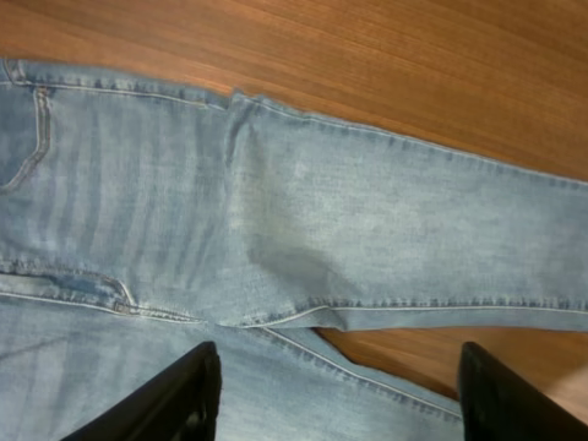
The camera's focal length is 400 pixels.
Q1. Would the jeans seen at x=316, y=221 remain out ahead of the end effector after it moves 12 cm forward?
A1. yes

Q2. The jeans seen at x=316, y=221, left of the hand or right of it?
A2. left

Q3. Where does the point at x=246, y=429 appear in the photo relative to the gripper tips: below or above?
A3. below

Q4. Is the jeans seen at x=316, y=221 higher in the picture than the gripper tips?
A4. yes

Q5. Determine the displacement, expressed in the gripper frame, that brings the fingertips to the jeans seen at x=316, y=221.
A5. 2.6 cm left / 10.2 cm down / 28.5 cm forward

